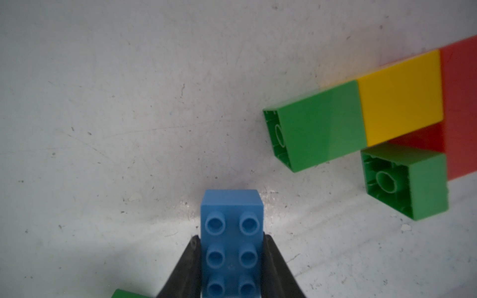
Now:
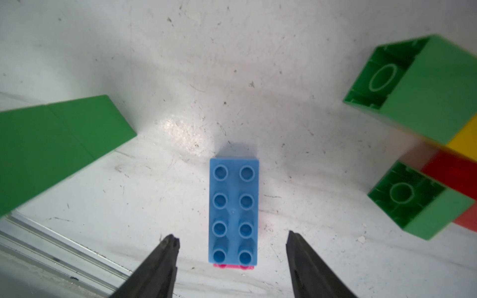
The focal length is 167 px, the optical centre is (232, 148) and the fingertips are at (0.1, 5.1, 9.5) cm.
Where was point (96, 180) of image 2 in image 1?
out of view
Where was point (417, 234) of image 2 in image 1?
[432, 213]
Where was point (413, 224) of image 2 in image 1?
[416, 209]
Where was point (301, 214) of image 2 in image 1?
[331, 252]
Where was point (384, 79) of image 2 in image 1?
[281, 137]
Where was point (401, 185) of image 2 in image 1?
[380, 174]
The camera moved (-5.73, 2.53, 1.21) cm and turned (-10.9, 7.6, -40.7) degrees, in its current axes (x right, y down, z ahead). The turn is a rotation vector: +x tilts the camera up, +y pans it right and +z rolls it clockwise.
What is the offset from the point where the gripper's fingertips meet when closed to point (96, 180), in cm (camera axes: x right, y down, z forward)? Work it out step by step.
In image 1: out of view, so can't triangulate
Estimated depth: about 13.9 cm
Right of the camera: about -11.3 cm
Down from the camera: about 2.4 cm
Offset = (right, down, depth) - fingertips = (-11.3, 2.4, 13.9) - (0.1, 5.1, 9.5) = (-11.4, -2.7, 4.4) cm
Would closing now pinch that exact spot? no
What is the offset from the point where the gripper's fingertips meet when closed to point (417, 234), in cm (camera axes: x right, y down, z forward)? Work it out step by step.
In image 1: (432, 213)
Lens distortion: small
Corrected for the turn = (432, 213) rotated by (10.9, -7.6, 40.7) degrees = (311, 259)
Parallax in x = 311 - 417 = -106 px
Pixels from centre = 311 - 232 = 79 px
Depth = (focal length * move right - pixels from centre * move ahead) / parallax = (167 * (-5.73) - 79 * 1.21) / (-106) = (-956.91 - 95.59) / (-106) = -1052.5 / (-106) = 9.9 cm
Right of the camera: about 11.0 cm
Down from the camera: about 4.8 cm
Offset = (right, down, depth) - fingertips = (11.0, 4.8, 9.9) - (0.1, 5.1, 9.5) = (10.9, -0.3, 0.4) cm
Would closing now pinch that exact spot? no
